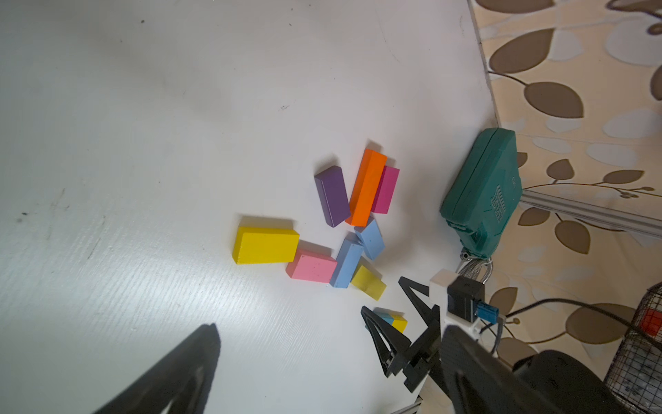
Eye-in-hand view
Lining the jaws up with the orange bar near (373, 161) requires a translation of fifty-two millimetres right and eight millimetres up.
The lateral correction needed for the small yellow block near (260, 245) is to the left.
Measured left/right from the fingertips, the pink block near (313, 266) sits nineteen millimetres left.
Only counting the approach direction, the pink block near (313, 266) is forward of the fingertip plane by one hundred forty-six millimetres.
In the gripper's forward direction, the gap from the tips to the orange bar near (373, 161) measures two hundred six millimetres.
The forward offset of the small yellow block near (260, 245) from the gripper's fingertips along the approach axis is one hundred sixteen millimetres.
